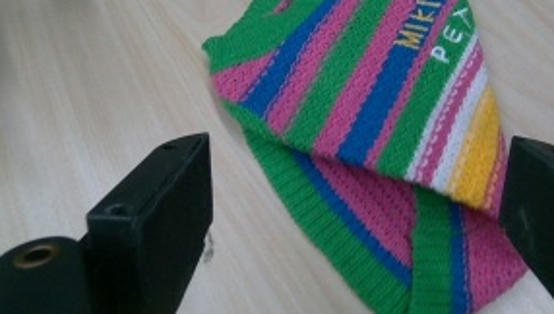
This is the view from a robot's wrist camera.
Which lies at the greater depth: the spot at pixel (173, 61) or the spot at pixel (392, 202)?
the spot at pixel (173, 61)
Which lies at the greater depth: the spot at pixel (115, 123) or the sweater at pixel (370, 107)?
the spot at pixel (115, 123)
camera to the spot at pixel (384, 181) distance pls
around 20.2cm
The spot at pixel (494, 84) to the sweater at pixel (370, 107), how far?
around 7.4cm
Give an estimate of the distance between the spot at pixel (115, 123) and the spot at pixel (392, 202).
around 15.7cm
Estimate the distance from the camera to the spot at pixel (409, 190).
around 19.7cm
